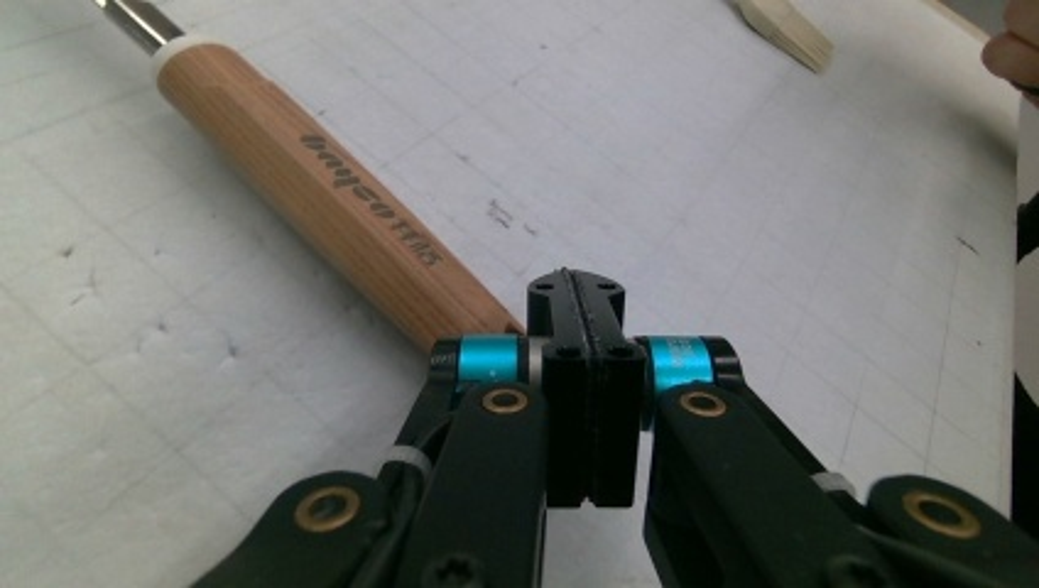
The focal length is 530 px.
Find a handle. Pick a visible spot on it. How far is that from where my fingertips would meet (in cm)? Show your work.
Where the fingertips would meet: at (565, 329), depth ≈ 11.4 cm
Handle: at (300, 167), depth ≈ 11.2 cm
Ahead = object depth - fingertip depth = 11.2 - 11.4 = -0.2 cm
Right of the fingertips ≈ -5.6 cm
Down from the fingertips ≈ -3.4 cm
Straight-line distance = sqrt(ahead^2 + right^2 + down^2) = sqrt((-0.2)^2 + (-5.6)^2 + (-3.4)^2) = 6.6 cm
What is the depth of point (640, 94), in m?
0.202
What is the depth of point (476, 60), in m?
0.181
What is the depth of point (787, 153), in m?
0.214
